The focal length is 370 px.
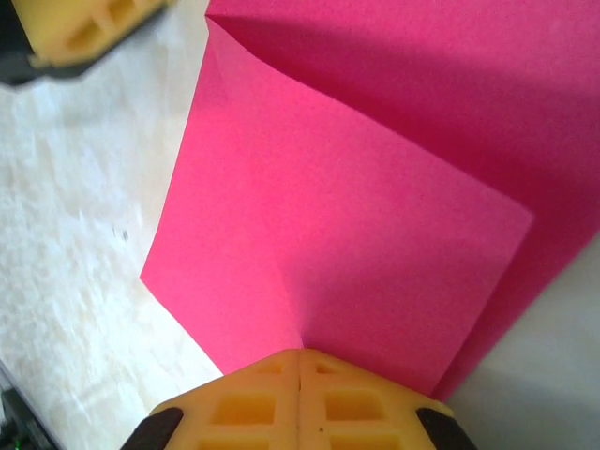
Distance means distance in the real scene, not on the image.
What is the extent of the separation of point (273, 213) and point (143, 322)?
0.090m

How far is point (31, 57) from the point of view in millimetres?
75

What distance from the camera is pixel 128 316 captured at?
156mm

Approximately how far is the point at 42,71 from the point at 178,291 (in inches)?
2.90

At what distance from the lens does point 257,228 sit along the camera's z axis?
0.315 ft

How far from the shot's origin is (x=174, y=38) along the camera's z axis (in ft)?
0.352

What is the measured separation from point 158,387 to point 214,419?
10.0 cm

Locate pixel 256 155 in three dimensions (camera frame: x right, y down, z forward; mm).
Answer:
(-11, -18, 92)

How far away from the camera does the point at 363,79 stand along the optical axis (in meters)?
0.071

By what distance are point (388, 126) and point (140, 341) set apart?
13.4 centimetres

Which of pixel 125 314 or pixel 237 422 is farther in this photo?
pixel 125 314

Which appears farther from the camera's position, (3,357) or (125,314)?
(3,357)

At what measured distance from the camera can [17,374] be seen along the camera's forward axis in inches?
12.52

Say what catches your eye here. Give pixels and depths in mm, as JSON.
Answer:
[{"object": "doubled paper", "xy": [356, 234], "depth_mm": 77}]

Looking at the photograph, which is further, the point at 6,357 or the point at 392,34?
the point at 6,357

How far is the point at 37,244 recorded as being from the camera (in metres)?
0.226

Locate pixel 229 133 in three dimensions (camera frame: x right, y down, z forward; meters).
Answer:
(-0.019, -0.025, 0.097)

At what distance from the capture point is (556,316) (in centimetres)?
5.7
